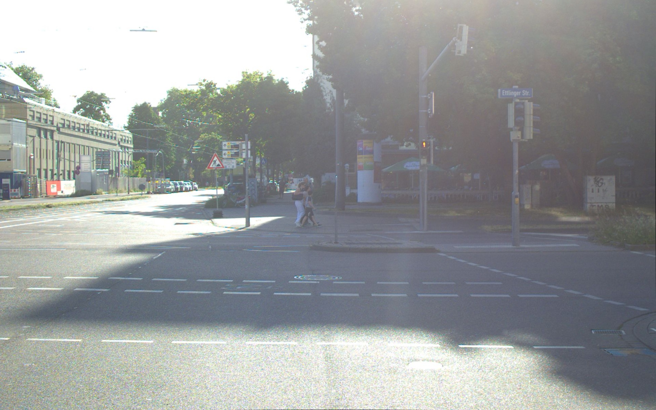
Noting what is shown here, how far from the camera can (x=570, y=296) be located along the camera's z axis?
1660 cm

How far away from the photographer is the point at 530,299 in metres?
16.2

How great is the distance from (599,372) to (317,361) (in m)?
2.45

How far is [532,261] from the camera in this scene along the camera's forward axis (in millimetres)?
22022

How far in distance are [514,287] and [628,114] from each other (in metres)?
27.7

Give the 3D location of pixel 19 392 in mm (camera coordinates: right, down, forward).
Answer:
(-2259, 1401, 8636)

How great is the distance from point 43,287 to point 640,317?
8.32m

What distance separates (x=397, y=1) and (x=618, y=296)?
32.4 metres

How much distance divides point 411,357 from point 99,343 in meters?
3.03

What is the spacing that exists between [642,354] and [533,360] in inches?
48.5

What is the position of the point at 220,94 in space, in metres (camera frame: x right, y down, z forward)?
(-7.00, -7.01, 77.50)

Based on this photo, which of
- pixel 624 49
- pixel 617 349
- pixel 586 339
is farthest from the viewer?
pixel 624 49

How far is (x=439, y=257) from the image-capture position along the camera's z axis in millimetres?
22963

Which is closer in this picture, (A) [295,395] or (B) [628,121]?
(A) [295,395]

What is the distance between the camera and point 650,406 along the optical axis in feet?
28.1

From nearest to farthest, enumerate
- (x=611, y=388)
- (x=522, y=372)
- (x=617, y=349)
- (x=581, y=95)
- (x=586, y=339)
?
(x=611, y=388) → (x=522, y=372) → (x=617, y=349) → (x=586, y=339) → (x=581, y=95)

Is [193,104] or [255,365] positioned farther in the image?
[193,104]

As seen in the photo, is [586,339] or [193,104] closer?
[586,339]

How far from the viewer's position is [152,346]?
440 inches

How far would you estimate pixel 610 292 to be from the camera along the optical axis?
670 inches

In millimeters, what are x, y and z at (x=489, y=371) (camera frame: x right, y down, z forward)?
(1410, 1460, 10072)

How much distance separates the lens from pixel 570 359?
10785mm

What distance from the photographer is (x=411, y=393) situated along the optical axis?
8.94m
